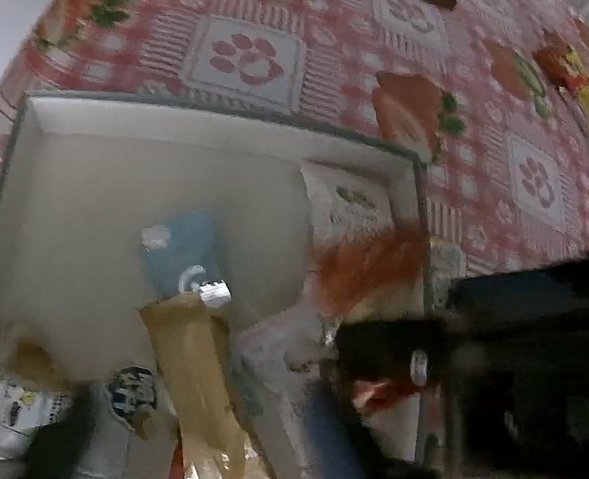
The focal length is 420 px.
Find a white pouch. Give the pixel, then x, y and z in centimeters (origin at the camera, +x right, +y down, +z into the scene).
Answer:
[353, 208], at (3.2, -1.6, 22.0)

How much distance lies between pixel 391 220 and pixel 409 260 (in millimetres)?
32

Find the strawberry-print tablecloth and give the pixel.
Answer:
(251,52)

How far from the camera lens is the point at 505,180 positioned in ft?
0.983

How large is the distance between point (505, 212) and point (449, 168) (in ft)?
0.193

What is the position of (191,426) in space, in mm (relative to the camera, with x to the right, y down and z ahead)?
(-38, 73, 147)

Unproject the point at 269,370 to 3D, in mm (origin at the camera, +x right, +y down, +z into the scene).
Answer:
(-10, 59, 182)

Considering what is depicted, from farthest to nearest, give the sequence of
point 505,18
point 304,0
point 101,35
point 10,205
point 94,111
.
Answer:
1. point 505,18
2. point 304,0
3. point 101,35
4. point 94,111
5. point 10,205

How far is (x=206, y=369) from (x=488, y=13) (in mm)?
467

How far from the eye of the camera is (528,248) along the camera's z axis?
0.288 m

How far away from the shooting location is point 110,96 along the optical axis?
0.177m

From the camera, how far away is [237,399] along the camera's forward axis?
0.156 meters

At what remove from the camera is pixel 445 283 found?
25.0 centimetres

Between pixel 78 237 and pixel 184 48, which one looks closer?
pixel 78 237

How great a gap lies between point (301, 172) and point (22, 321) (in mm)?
167

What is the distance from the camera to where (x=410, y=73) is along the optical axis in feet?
0.982

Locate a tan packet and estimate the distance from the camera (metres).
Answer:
(203, 398), 0.150 metres

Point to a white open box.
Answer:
[211,108]

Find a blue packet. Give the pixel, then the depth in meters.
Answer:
(181,248), 0.189 meters

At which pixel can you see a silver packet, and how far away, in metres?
(103, 471), 0.107 metres

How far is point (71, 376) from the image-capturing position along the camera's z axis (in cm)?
16.4

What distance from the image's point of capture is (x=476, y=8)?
378 mm
